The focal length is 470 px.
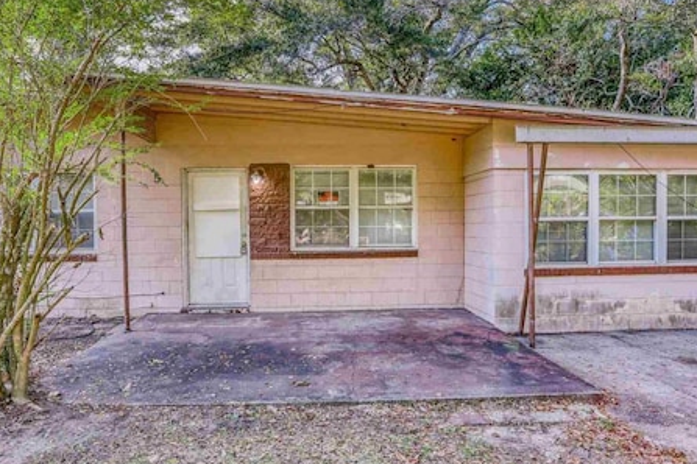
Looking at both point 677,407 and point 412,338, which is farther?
point 412,338

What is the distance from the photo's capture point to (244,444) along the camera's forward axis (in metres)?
2.70

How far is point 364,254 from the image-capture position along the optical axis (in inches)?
257

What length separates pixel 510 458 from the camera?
2641 millimetres

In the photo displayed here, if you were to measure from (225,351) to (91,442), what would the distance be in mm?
1879

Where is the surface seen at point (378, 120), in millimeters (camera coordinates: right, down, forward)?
(356, -1413, 6080)

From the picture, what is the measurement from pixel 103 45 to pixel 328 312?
428 centimetres

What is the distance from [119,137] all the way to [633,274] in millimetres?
6503

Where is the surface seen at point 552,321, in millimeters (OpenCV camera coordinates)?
(2360, 1055, 5646)

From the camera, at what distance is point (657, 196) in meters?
5.92

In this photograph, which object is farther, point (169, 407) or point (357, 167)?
point (357, 167)

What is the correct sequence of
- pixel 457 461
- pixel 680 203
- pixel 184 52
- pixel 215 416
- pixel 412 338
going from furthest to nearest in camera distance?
pixel 184 52 → pixel 680 203 → pixel 412 338 → pixel 215 416 → pixel 457 461

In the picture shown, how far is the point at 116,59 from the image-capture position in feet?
13.2

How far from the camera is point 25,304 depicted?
3.01m

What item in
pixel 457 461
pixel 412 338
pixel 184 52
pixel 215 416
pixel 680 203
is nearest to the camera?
pixel 457 461

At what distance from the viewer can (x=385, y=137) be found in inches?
259

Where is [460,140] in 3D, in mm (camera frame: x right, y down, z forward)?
(1537, -1261, 6724)

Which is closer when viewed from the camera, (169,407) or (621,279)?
(169,407)

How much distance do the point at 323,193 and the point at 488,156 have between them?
2204mm

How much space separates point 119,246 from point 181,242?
836 mm

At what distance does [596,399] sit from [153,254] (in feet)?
17.3

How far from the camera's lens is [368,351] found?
456 cm

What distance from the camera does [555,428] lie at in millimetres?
3036
